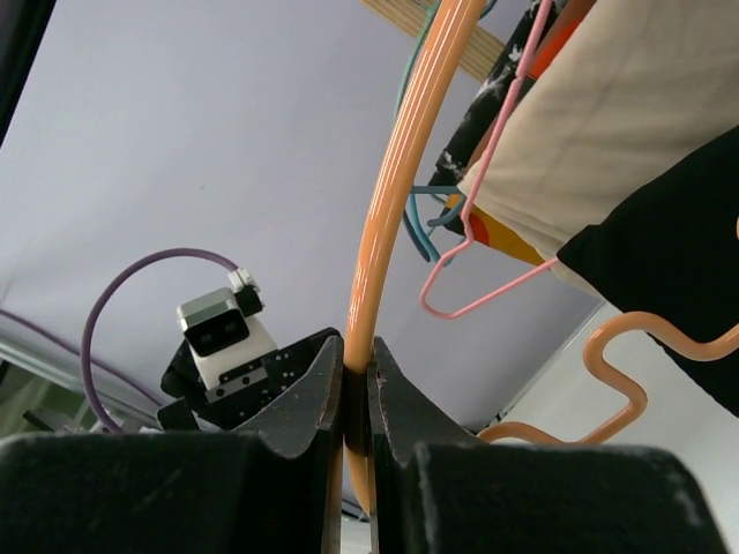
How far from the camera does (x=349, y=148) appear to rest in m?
0.697

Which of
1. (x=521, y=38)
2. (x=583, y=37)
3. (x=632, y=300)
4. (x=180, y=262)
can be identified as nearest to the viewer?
(x=632, y=300)

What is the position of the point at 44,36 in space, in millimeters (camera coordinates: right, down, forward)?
(-460, -347, 634)

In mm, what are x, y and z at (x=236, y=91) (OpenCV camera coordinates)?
(-197, -280, 665)

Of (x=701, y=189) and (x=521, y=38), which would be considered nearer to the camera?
(x=701, y=189)

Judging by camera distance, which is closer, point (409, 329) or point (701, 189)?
point (701, 189)

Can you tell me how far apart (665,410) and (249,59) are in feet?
2.380

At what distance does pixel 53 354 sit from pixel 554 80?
91.5 centimetres

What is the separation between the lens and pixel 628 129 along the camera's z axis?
30.8cm

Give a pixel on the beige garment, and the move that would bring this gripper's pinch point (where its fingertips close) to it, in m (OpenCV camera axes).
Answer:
(612, 128), offset (0.172, -0.126, 0.161)

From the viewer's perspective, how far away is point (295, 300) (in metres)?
0.797

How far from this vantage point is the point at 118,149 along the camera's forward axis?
69.4 centimetres

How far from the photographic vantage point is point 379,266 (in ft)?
0.334

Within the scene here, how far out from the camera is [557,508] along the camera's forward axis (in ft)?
0.102

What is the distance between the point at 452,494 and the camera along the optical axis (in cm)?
3.2

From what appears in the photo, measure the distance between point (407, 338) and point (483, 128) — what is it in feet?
1.504

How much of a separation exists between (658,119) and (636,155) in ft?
0.083

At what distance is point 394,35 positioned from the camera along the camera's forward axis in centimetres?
63.5

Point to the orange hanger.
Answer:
(398,173)
